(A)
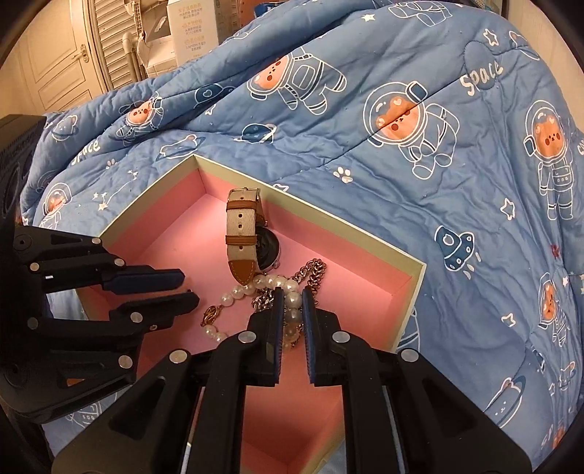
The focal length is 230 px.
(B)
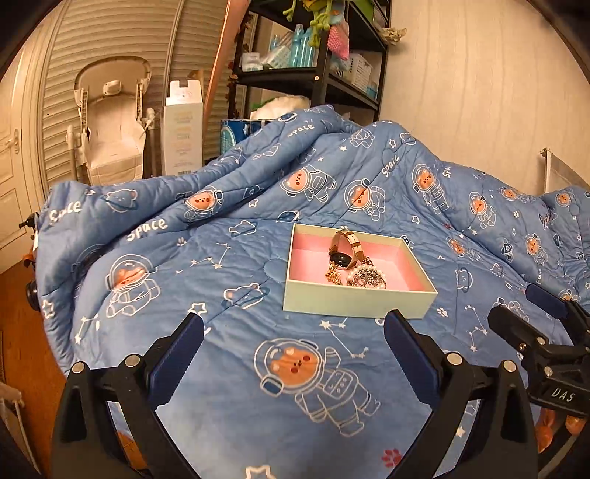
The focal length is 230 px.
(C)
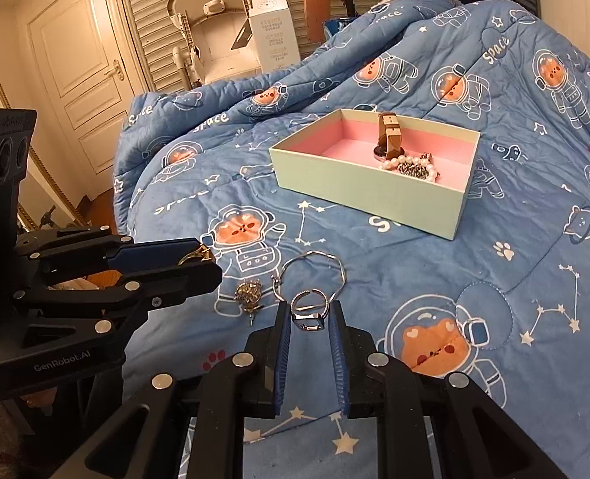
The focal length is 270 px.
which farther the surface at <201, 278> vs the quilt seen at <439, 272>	quilt seen at <439, 272>
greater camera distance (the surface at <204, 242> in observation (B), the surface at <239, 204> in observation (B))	surface at <239, 204> in observation (B)
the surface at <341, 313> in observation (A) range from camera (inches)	5.8
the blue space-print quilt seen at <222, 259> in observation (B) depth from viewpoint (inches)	12.9
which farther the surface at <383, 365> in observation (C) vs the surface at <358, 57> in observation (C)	surface at <358, 57> in observation (C)
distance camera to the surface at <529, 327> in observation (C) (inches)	5.1
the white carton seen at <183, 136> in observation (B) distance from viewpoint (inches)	20.9
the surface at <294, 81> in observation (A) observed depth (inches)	7.6
